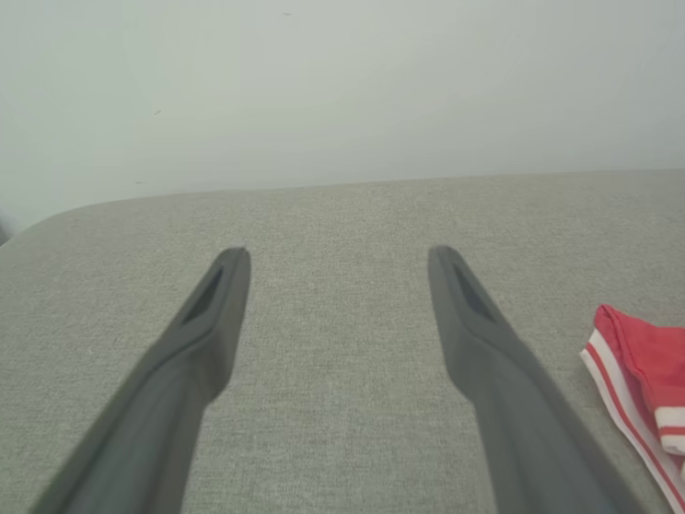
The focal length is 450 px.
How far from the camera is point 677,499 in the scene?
0.608ft

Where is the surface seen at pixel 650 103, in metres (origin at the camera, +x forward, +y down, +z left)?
(0.611, -0.220, -0.444)

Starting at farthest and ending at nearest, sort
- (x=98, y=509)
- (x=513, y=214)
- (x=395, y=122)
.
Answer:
(x=395, y=122), (x=513, y=214), (x=98, y=509)

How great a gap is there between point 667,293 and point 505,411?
0.948ft

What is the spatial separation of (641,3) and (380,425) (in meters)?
0.636

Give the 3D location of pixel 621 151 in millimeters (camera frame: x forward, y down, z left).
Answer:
(654, -160, -423)

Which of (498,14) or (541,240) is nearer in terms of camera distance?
(541,240)

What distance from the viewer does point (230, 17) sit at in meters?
0.588

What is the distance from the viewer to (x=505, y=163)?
67.7cm

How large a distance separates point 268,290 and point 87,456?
26.6 centimetres

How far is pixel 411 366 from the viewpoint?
0.260 m

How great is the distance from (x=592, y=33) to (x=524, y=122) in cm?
14.2

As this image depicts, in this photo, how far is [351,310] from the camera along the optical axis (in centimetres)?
30.3

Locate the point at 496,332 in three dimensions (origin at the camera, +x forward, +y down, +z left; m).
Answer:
(0.077, 0.013, -0.026)

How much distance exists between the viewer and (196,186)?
740 mm

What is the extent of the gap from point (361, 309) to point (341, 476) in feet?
0.370

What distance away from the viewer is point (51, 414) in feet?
0.841

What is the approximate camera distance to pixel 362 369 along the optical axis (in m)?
0.261

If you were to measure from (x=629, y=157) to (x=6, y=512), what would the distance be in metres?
0.790

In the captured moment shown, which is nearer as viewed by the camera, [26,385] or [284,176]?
[26,385]

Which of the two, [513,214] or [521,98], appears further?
[521,98]

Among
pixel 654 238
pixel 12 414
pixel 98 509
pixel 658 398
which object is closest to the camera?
pixel 98 509

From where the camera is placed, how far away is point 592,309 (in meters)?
0.280
